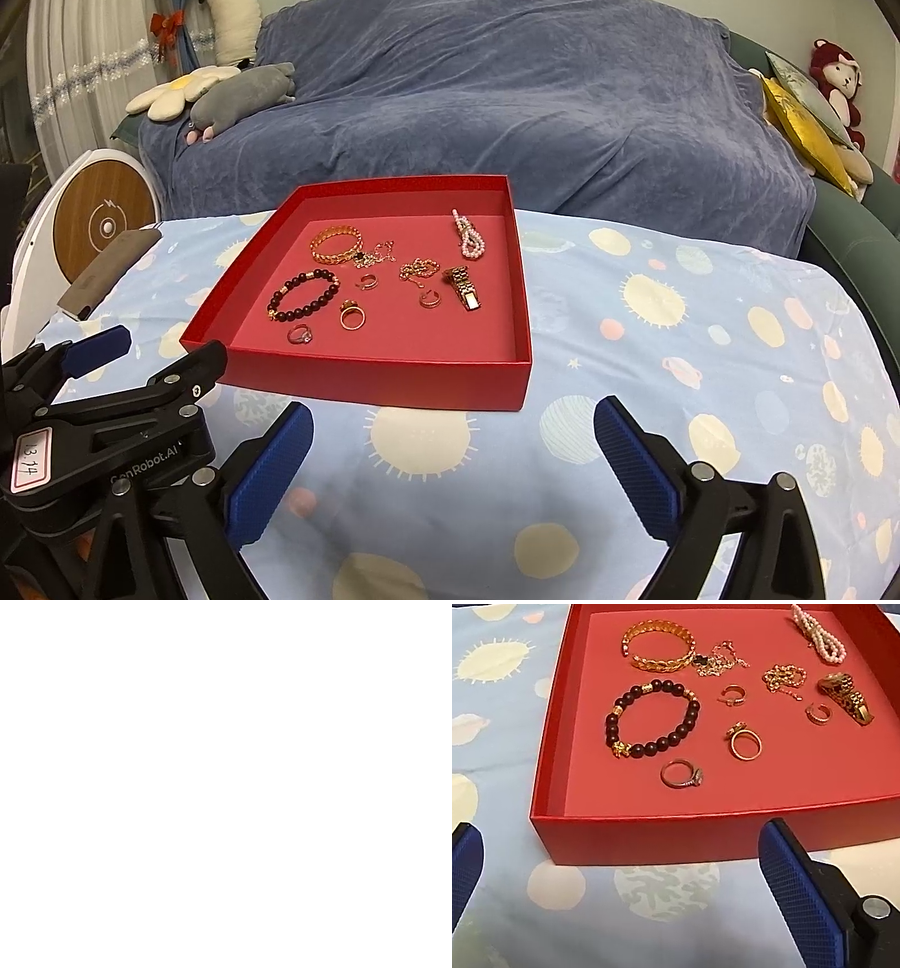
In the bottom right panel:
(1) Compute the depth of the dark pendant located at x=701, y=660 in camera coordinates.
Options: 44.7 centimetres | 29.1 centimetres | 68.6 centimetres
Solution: 29.1 centimetres
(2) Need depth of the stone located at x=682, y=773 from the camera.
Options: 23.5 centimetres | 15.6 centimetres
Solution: 23.5 centimetres
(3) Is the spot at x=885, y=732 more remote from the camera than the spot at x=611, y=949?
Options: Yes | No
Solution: Yes
